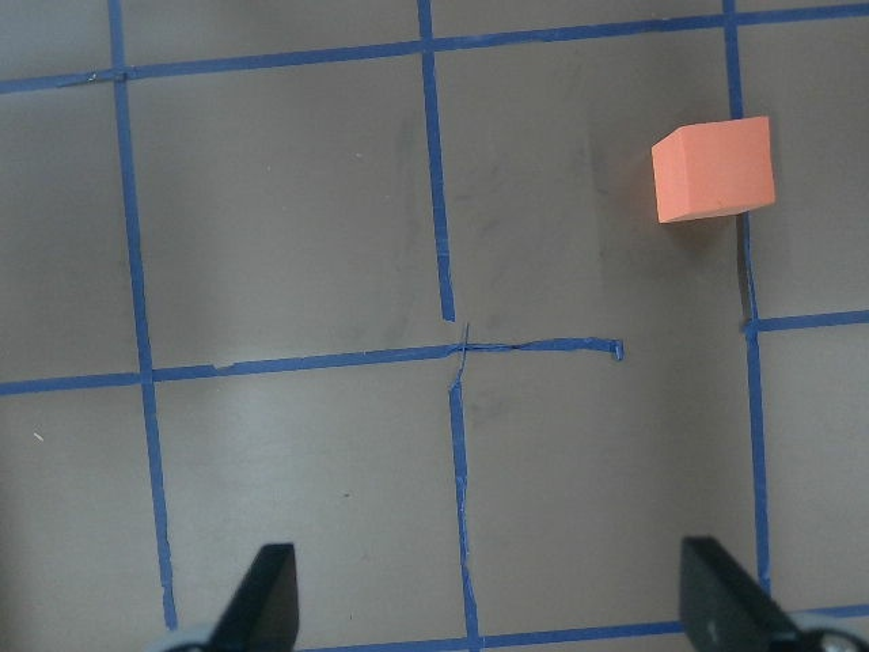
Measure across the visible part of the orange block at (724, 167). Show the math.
Physical size ~ 8.2 cm
Endpoints: (653, 177), (771, 162)
Apparent size = sqrt((771 - 653)**2 + (177 - 162)**2) = 119 px
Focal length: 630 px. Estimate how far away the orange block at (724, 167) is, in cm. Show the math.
Distance = focal length * physical size / apparent size = 630 * 8.2 / 119 = 43.4 cm
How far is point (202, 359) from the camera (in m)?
0.503
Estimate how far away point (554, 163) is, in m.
0.493
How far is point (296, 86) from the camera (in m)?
0.492
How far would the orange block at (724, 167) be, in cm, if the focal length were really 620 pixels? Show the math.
Distance = focal length * physical size / apparent size = 620 * 8.2 / 119 = 42.7 cm
